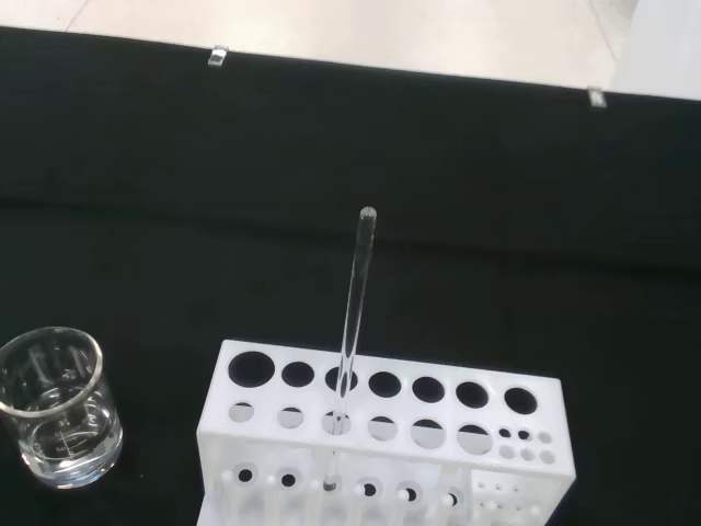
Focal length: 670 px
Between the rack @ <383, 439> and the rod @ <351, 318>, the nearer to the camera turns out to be the rod.
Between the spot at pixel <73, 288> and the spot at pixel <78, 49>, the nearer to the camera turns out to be the spot at pixel <73, 288>.
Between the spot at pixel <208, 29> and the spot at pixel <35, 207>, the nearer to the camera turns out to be the spot at pixel <35, 207>.
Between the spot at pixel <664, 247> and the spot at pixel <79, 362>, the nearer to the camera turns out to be the spot at pixel <79, 362>.
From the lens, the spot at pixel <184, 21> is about 240.7 cm away.
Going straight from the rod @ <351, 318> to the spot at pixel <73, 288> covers 33.1 cm.
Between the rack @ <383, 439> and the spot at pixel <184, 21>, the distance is 230.4 cm.
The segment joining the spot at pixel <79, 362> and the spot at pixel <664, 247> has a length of 55.7 cm.
